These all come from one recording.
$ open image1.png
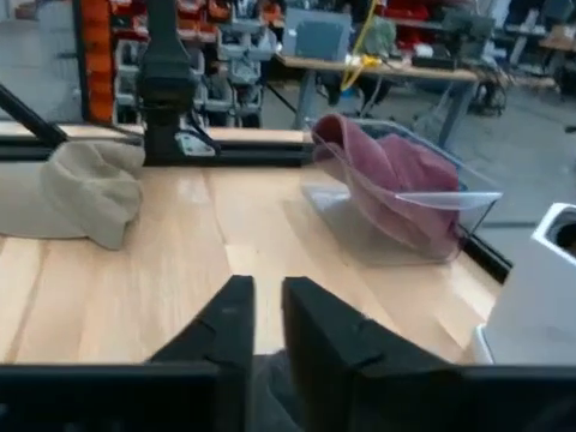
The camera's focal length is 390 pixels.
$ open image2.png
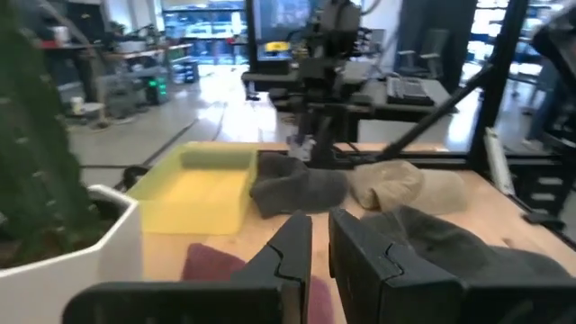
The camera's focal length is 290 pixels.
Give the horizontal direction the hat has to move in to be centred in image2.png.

Left

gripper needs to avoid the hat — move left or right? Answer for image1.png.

Right

